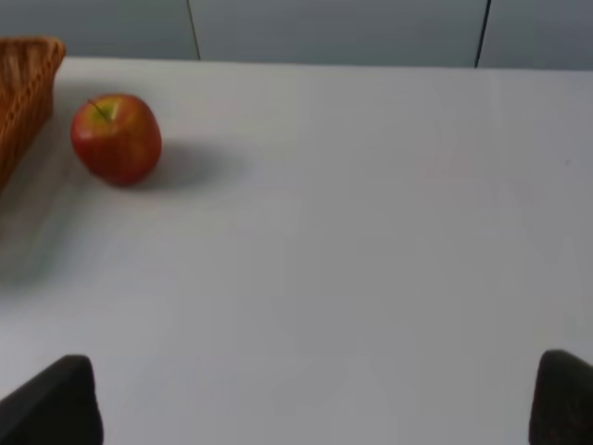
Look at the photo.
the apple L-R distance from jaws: Left by 15.2 centimetres
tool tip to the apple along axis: 39.7 centimetres
